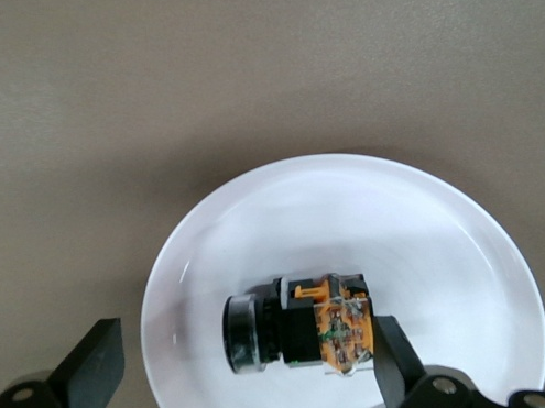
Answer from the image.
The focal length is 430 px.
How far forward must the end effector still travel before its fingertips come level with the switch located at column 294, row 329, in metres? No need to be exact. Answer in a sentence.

Along the tool axis, the switch located at column 294, row 329 sits beyond the tool tip by 0.02 m.

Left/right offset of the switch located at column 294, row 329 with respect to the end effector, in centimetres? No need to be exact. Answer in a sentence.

The off-center distance of the switch located at column 294, row 329 from the gripper centerline is 2 cm to the right.

